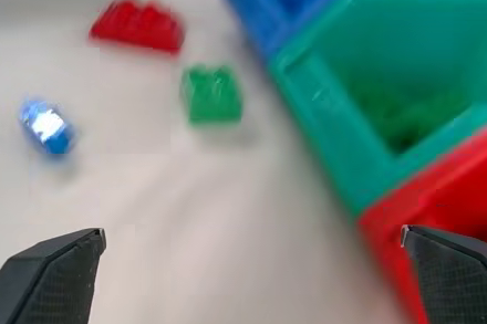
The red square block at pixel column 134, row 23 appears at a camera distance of 29.9 cm.
